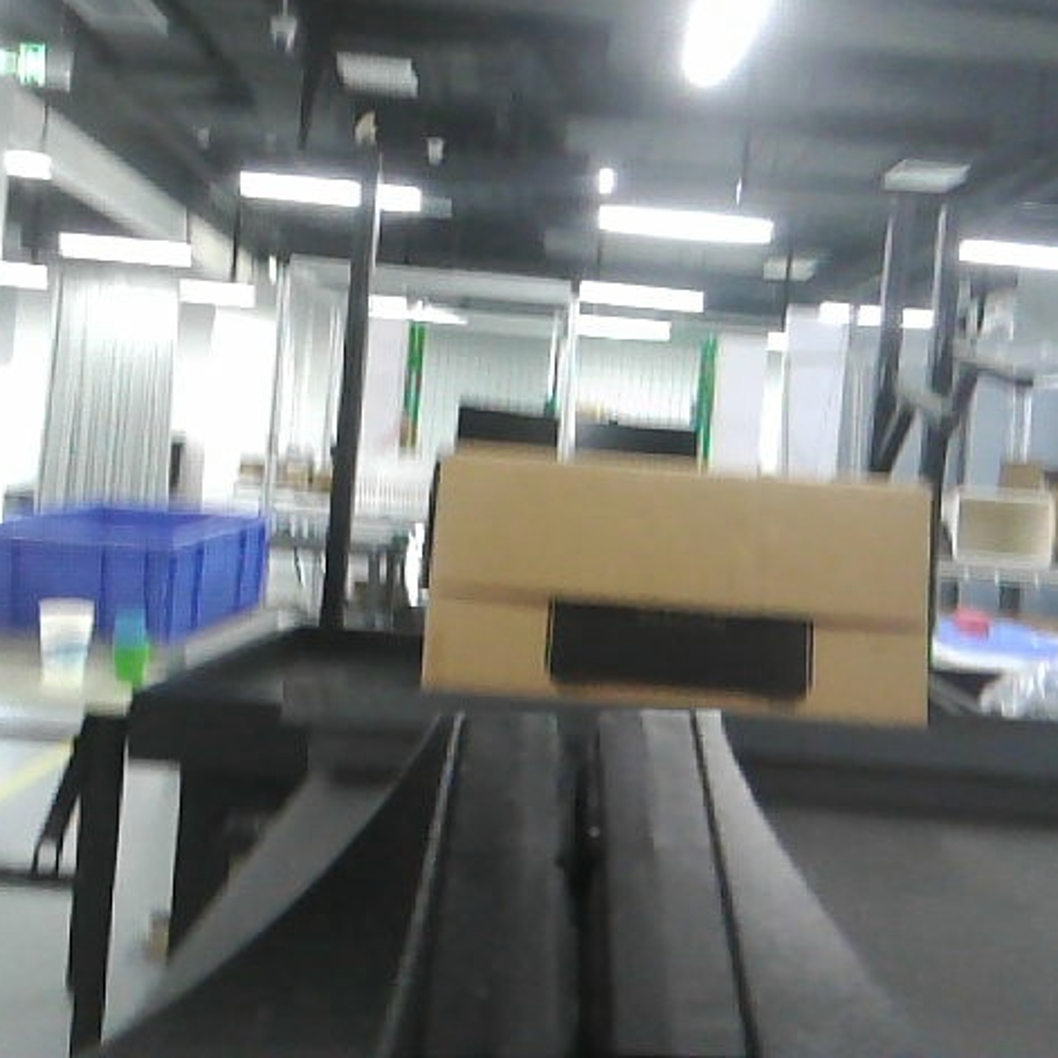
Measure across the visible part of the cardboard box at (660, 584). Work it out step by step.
True size ≈ 45.1 cm
Edge pixels: (431, 567), (931, 606)
Size in the image = √((931 − 431)² + (606 − 567)²) = 502 px
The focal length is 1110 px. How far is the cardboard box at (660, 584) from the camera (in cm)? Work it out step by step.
Depth = focal length × true size ÷ size in the image = 1110 × 45.1 ÷ 502 = 99.7 cm
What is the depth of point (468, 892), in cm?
8.2
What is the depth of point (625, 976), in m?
0.07
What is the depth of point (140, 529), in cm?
186.6
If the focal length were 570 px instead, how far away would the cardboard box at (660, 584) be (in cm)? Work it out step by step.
Depth = focal length × true size ÷ size in the image = 570 × 45.1 ÷ 502 = 51.2 cm
